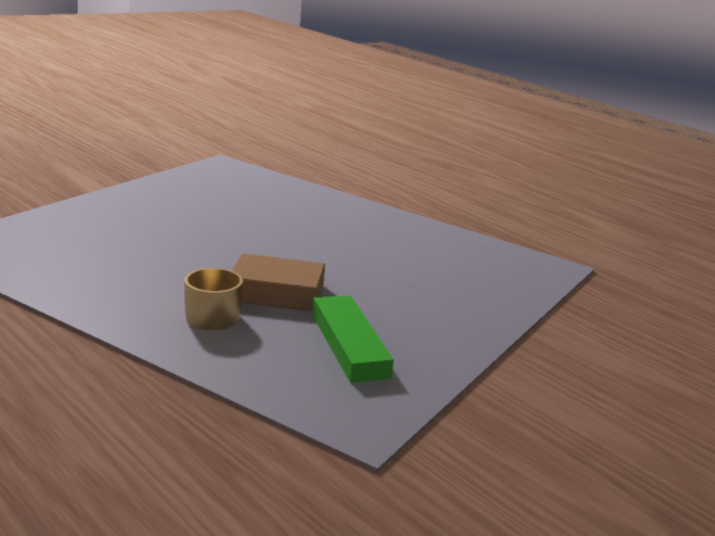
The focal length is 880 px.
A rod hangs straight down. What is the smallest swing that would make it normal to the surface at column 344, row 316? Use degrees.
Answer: around 0 deg
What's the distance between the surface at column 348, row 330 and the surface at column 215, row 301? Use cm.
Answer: around 8.9cm
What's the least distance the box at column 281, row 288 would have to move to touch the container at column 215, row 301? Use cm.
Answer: around 0.8cm
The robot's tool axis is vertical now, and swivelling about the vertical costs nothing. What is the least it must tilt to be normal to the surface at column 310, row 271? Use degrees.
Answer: around 0 deg
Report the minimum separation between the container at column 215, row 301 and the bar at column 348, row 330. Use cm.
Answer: around 5.0cm
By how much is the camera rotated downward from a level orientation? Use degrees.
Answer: around 24 deg
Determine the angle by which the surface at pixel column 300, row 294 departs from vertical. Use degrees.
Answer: around 0 deg
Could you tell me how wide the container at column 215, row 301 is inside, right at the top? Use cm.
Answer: around 3.4cm
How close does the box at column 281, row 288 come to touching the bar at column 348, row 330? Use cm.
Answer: around 0.5cm
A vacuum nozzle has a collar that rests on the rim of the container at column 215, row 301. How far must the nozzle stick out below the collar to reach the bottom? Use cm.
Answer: around 2.5cm
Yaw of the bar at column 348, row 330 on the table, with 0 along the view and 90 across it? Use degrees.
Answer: around 20 deg
